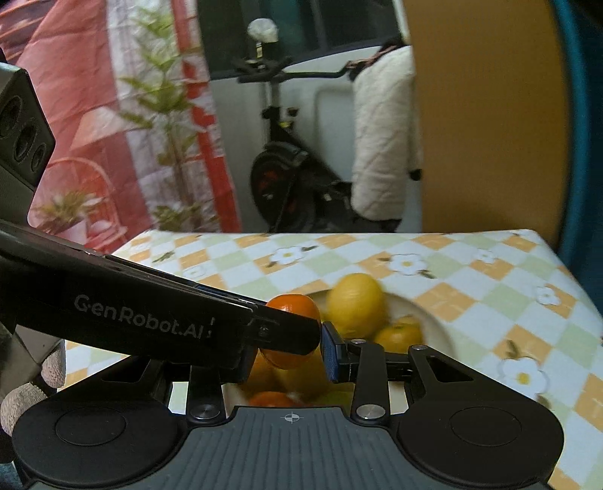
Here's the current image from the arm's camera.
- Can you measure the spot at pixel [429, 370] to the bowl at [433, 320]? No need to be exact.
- About 17 centimetres.
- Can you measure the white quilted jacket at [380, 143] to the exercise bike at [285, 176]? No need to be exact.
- About 64 centimetres.
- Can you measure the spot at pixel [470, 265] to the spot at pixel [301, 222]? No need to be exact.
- About 105 centimetres.
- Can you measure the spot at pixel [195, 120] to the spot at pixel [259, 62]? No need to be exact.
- About 46 centimetres.
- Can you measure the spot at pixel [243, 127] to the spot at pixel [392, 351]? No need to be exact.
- About 156 centimetres.
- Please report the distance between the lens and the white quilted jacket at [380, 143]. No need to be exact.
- It's 65 centimetres away.
